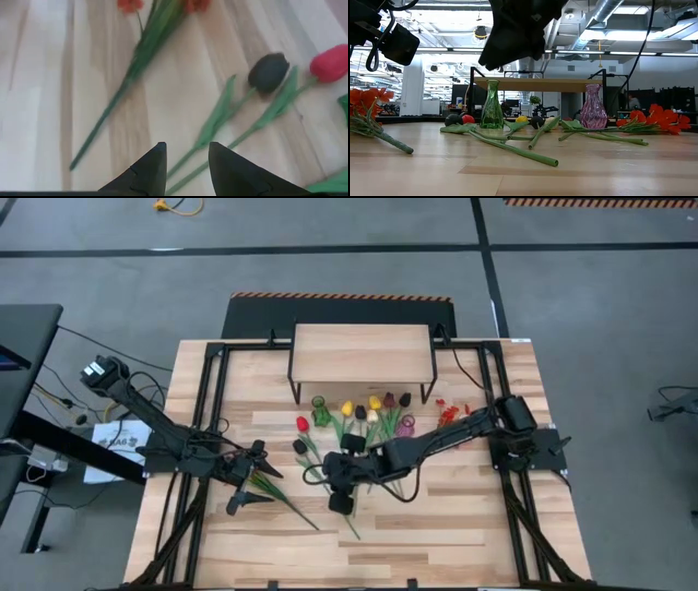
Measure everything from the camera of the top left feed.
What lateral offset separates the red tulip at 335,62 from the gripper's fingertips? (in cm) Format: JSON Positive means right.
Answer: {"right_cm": 16.6}
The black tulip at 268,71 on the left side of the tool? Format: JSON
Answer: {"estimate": false}
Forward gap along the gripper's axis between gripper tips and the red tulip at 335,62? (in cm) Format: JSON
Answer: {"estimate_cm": 12.3}
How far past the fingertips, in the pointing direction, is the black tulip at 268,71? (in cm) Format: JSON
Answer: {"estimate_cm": 12.2}
